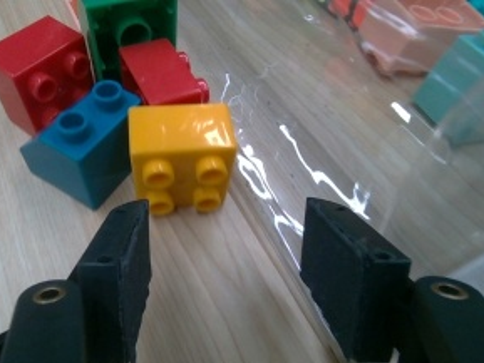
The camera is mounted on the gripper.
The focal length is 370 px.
[request] If the yellow brick at x=181, y=154 were turned to face toward the blue brick at x=81, y=151, which way would it face in the image, left or right?
[reply] left
[request] To push the blue brick at x=81, y=151 toward the yellow brick at x=181, y=154, which side of the blue brick at x=81, y=151 does my hand go on, left or right, from the camera's view?
[reply] left
